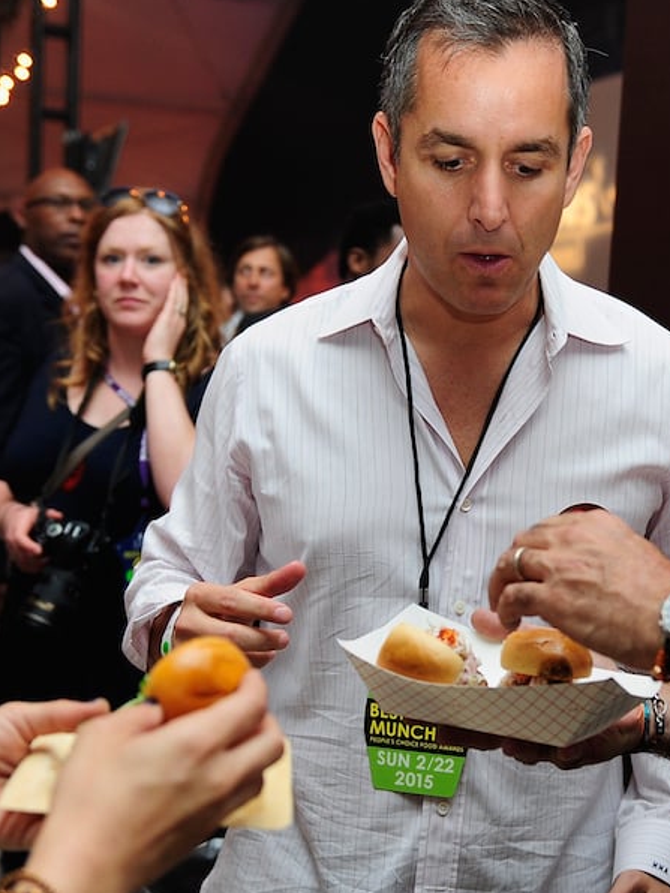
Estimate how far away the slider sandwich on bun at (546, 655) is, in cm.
165.2
